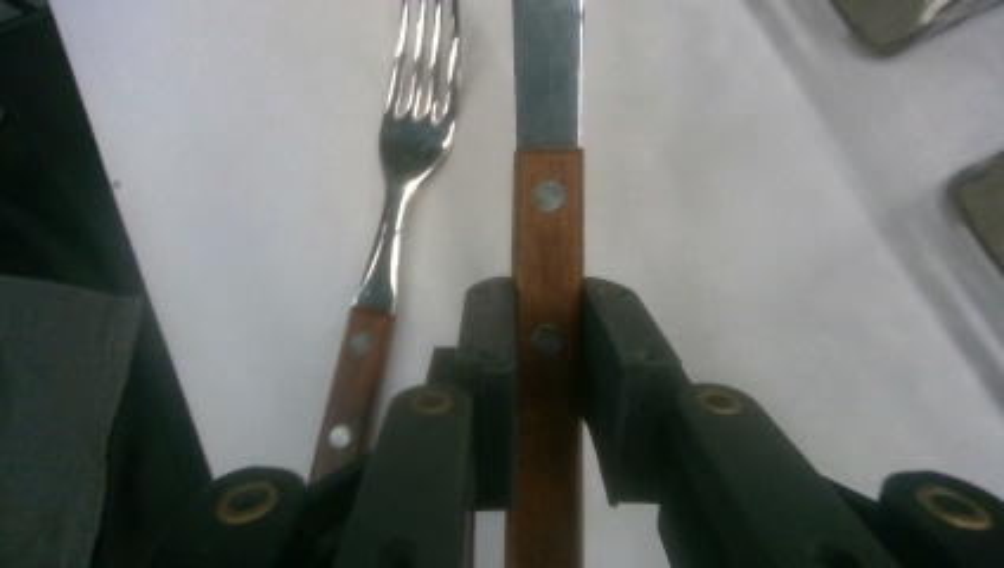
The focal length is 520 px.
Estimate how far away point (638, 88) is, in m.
0.172
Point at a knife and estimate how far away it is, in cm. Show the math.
Position in the image: (545, 510)
Opposite edges: (514, 283), (580, 284)
Apparent size = √((580 - 514)² + (284 - 283)²) = 66 px
Actual size ≈ 1.1 cm
Depth = focal length × actual size / apparent size = 520 × 1.1 / 66 = 8.7 cm
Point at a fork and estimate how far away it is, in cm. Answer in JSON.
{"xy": [420, 112], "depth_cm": 17.2}
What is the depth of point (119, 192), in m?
0.170
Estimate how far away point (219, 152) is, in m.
0.172
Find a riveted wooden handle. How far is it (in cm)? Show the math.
Position in the image: (344, 441)
Opposite edges: (329, 392), (373, 403)
Apparent size = √((373 - 329)² + (403 - 392)²) = 45 px
Actual size ≈ 1.3 cm
Depth = focal length × actual size / apparent size = 520 × 1.3 / 45 = 15.0 cm
